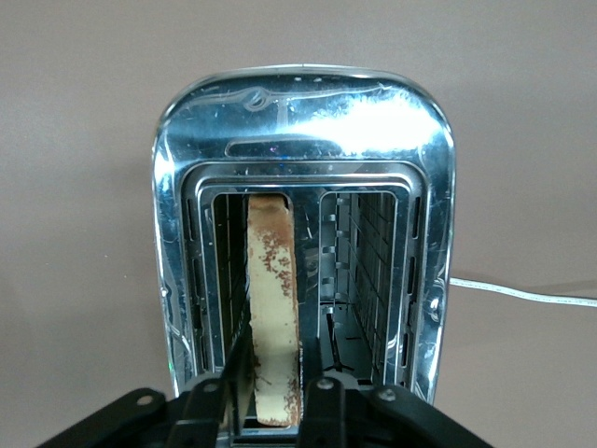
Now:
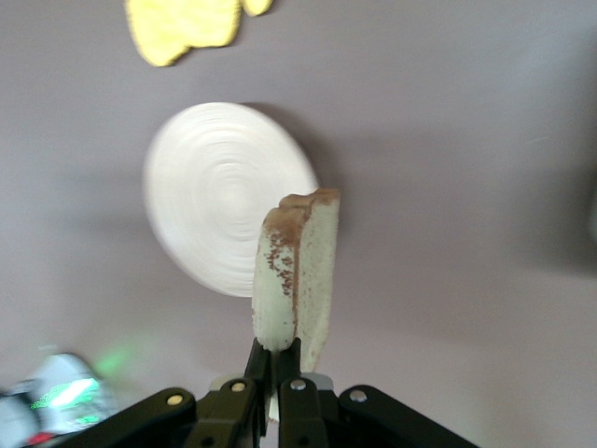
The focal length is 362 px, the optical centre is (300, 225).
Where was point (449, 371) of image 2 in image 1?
out of view
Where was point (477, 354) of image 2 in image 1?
out of view
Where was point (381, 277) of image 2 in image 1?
[41, 415]
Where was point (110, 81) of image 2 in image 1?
out of view
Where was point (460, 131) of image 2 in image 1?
[73, 238]
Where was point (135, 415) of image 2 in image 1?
on the gripper
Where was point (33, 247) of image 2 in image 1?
out of view
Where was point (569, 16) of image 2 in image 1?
[140, 118]
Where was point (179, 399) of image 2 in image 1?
on the gripper
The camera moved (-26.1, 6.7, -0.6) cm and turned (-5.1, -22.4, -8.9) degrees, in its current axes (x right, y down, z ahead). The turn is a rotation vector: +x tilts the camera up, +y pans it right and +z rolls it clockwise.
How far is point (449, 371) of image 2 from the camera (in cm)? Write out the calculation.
Same point in image 1: out of view, so can't triangulate
Depth ~ 52.7 cm
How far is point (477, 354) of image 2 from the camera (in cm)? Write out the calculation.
Same point in image 1: out of view, so can't triangulate
Depth ~ 50.2 cm
